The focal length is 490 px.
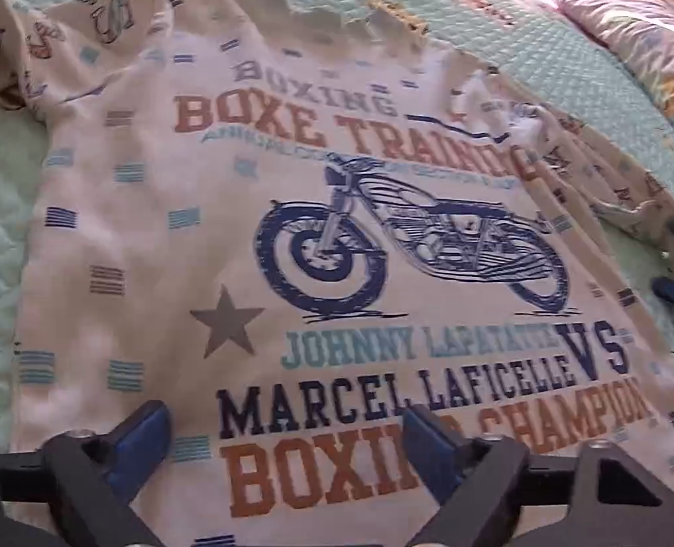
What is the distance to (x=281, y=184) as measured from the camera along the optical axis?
223 mm

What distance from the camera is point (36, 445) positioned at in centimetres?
11.7

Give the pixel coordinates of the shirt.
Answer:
(348, 249)

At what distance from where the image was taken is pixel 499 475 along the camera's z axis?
3.29 inches

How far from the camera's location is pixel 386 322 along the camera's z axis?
0.645ft

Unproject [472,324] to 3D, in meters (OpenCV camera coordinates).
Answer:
(0.062, 0.022, 0.218)

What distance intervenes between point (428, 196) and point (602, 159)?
0.229 m

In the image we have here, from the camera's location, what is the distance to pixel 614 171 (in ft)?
1.234

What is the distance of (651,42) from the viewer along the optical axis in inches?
32.57

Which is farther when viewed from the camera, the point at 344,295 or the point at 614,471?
the point at 344,295

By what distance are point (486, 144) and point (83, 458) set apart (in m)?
0.324

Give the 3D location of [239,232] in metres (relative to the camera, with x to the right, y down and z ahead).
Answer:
(-0.038, -0.016, 0.194)

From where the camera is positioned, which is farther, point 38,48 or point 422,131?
point 422,131

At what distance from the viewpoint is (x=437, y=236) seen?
0.802 feet

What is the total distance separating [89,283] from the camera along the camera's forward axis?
0.152 metres

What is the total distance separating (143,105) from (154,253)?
3.48 inches

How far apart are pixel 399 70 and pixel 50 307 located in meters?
0.307

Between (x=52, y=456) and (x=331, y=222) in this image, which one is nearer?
(x=52, y=456)
